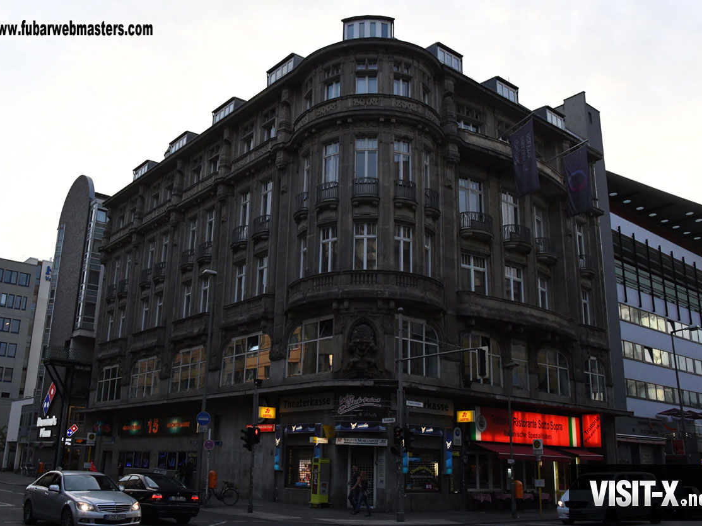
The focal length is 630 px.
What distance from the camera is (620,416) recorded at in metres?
46.8

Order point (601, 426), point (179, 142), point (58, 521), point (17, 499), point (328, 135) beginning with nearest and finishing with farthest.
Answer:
point (58, 521)
point (17, 499)
point (328, 135)
point (601, 426)
point (179, 142)

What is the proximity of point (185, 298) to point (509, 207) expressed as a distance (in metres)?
24.1

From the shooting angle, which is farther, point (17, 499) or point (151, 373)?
point (151, 373)

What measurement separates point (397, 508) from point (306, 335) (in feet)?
32.7

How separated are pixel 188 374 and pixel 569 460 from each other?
25.0 meters

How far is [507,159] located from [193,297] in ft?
76.9

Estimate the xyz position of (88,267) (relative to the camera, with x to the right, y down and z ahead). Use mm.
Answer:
(-26991, 451, 64532)

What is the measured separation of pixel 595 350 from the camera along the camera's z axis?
44629 mm

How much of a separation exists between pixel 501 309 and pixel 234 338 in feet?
53.7

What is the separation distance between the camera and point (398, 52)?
122 ft

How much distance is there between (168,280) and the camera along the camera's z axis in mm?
48320

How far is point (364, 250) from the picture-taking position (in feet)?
110

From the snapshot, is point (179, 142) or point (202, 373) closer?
point (202, 373)

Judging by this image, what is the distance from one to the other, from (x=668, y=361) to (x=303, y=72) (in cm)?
4164

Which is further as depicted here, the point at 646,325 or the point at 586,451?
the point at 646,325

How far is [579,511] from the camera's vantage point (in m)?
23.1

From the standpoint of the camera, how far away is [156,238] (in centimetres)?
5242

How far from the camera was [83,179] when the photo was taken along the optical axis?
235 feet

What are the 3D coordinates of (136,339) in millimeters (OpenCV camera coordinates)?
(-16911, 6065, 49561)

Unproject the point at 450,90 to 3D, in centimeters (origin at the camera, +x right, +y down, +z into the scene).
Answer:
(622, -1087, 4001)

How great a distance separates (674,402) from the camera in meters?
56.7

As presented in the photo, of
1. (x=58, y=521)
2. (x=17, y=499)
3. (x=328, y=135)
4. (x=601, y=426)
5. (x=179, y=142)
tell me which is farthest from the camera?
(x=179, y=142)
